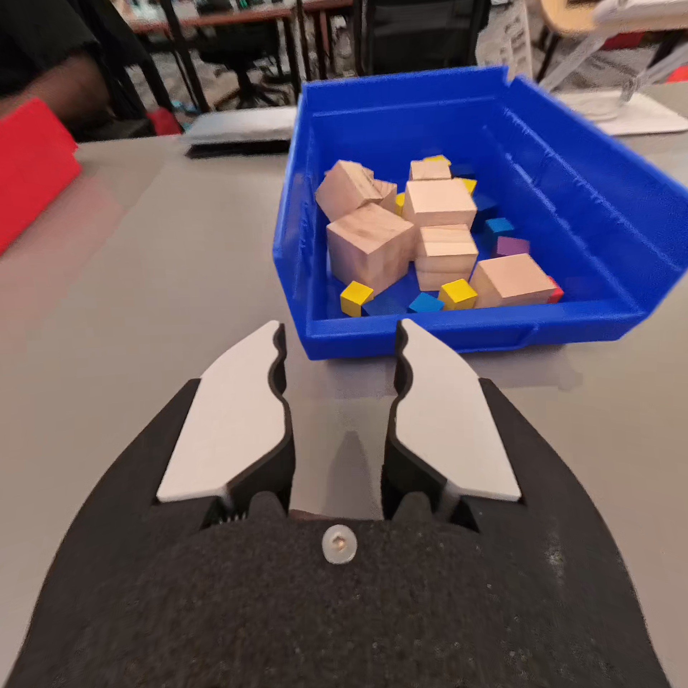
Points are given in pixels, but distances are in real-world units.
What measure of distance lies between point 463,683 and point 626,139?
61.5 centimetres

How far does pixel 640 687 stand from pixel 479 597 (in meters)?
0.021

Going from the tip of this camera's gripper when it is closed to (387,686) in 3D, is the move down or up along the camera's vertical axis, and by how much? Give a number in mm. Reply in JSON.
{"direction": "down", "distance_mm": 52}

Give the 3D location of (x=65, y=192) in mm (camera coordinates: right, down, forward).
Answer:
(-449, -244, 466)

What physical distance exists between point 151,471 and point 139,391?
0.188 m

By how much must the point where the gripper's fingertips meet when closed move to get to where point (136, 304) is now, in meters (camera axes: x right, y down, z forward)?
(-0.194, -0.028, 0.128)

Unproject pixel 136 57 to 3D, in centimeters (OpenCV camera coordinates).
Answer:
(-64.0, -88.6, 89.2)

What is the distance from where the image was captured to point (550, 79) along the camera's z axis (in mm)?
427

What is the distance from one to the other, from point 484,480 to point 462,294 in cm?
18.3

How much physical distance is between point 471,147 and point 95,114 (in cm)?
95.5

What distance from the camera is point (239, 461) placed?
0.067 metres

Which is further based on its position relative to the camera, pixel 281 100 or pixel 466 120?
pixel 281 100

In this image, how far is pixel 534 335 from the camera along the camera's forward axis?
6.97 inches

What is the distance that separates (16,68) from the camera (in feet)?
2.096

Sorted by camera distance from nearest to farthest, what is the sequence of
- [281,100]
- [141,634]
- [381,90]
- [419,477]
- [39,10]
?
1. [141,634]
2. [419,477]
3. [381,90]
4. [39,10]
5. [281,100]

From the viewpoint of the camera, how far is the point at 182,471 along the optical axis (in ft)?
0.212

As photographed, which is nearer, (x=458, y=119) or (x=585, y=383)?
(x=585, y=383)

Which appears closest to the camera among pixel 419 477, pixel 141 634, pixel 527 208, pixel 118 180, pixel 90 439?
pixel 141 634

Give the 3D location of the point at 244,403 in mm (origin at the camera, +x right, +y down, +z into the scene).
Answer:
(-28, 17, 82)

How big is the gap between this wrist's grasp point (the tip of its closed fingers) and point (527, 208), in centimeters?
22.8

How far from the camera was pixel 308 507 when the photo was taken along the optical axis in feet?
0.544

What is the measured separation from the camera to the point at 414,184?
0.852ft

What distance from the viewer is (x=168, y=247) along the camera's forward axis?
320mm

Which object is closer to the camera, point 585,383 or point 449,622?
point 449,622

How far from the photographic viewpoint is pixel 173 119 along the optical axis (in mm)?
1929

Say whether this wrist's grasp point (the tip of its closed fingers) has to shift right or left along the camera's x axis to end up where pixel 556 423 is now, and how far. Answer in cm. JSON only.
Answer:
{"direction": "right", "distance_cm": 13.7}

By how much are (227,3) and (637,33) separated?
3.866 meters
